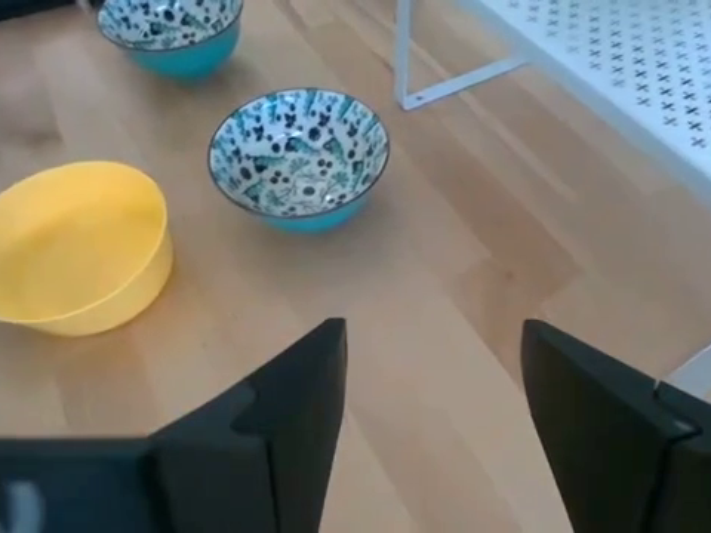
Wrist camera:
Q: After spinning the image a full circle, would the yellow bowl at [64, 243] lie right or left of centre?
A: left
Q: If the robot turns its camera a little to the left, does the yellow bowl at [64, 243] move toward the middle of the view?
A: yes
